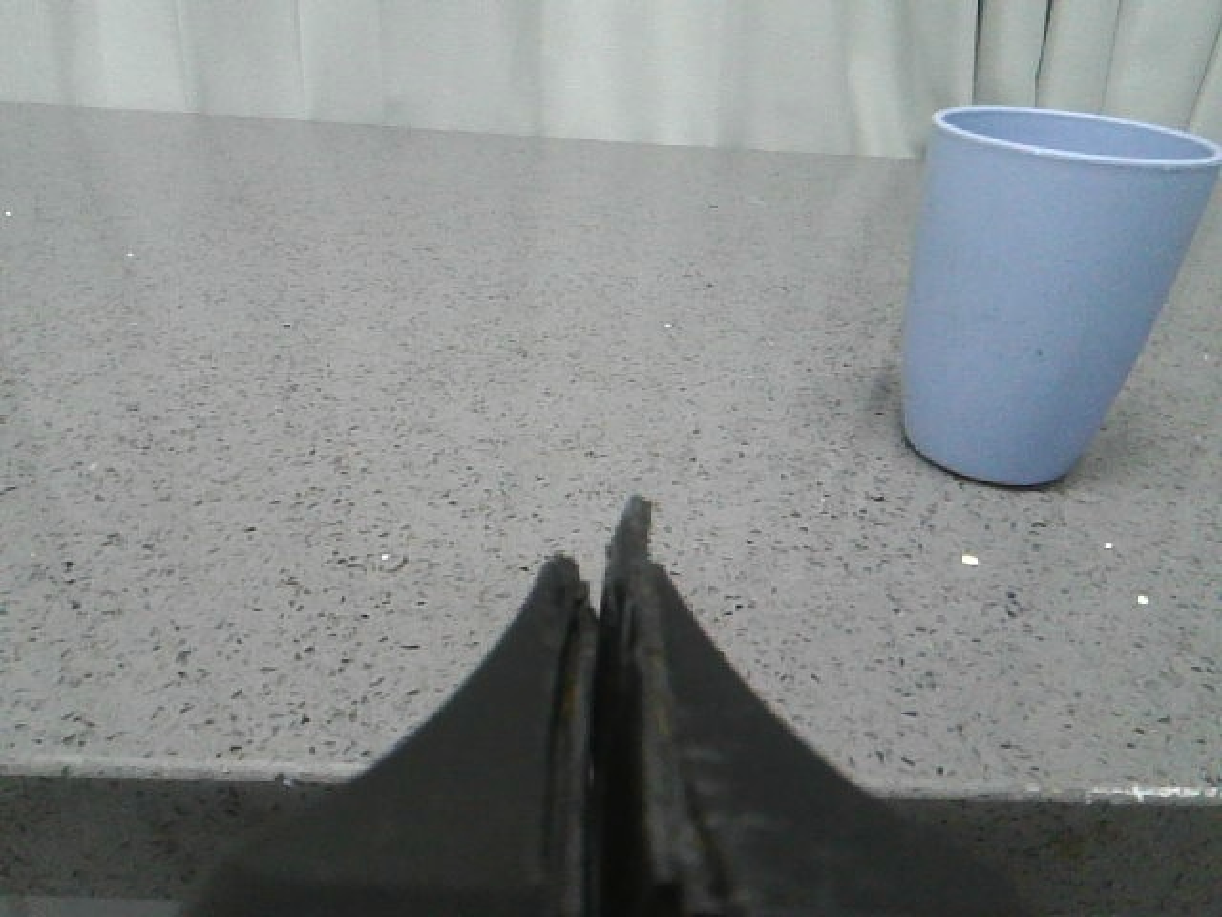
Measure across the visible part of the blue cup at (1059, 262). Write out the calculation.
Real size: about 12.1 cm
Opposite edges: (1030, 487), (1079, 112)
Size in pixels = sqrt((1079 - 1030)^2 + (487 - 112)^2) = 378 px
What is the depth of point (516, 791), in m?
0.067
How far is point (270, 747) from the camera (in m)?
0.189
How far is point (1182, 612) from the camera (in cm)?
24.8
